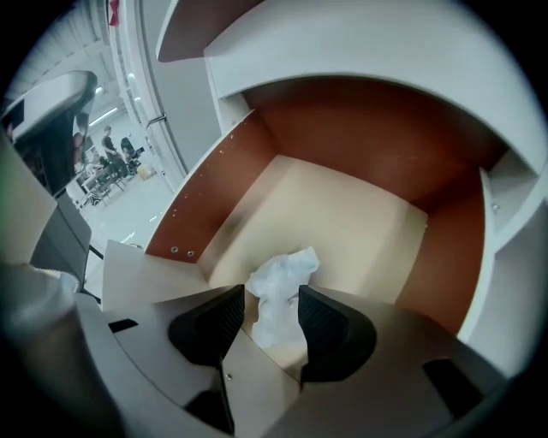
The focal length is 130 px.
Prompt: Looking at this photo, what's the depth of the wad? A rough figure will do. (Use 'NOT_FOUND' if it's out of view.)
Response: 12 cm.

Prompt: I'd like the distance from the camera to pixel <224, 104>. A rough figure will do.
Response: 14 cm.

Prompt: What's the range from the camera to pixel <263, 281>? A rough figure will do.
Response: 13 cm.

